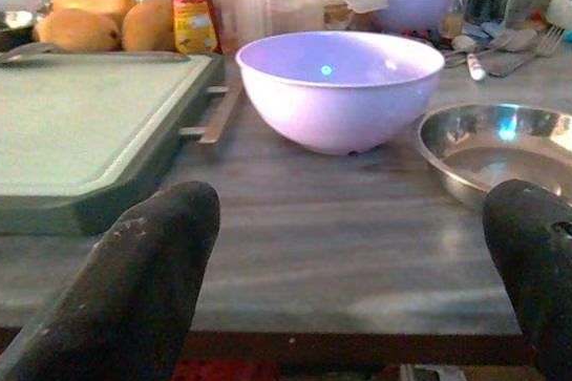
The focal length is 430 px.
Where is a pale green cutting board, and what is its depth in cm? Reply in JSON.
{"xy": [70, 134], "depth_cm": 28.0}
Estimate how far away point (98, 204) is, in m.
0.214
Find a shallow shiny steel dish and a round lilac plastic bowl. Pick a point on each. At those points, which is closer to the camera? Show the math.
Shallow shiny steel dish: at (543, 153), depth ≈ 29.4 cm
Round lilac plastic bowl: at (343, 87), depth ≈ 23.7 cm
Compare the depths: 23.7 < 29.4
Answer: round lilac plastic bowl
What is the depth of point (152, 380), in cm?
6.8
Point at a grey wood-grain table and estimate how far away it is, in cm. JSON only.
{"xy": [333, 256], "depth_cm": 21.1}
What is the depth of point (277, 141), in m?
0.318
